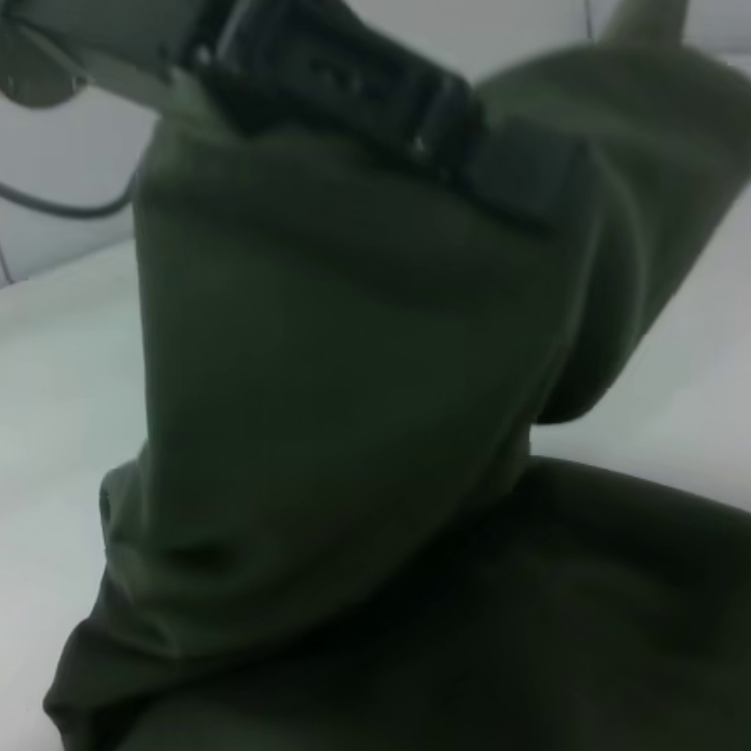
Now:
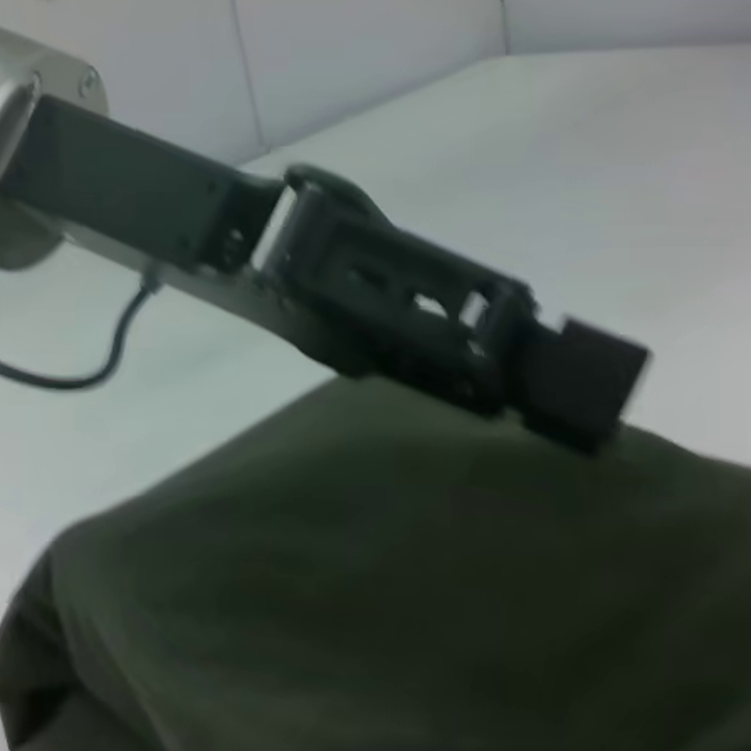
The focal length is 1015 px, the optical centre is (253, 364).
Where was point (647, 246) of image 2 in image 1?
[747, 266]
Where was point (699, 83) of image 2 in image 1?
out of view
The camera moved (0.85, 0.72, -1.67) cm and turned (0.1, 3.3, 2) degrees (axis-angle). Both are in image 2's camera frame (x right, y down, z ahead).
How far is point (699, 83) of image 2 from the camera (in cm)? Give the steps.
Same point in image 1: out of view, so can't triangulate
Depth by eye ≈ 94.5 cm
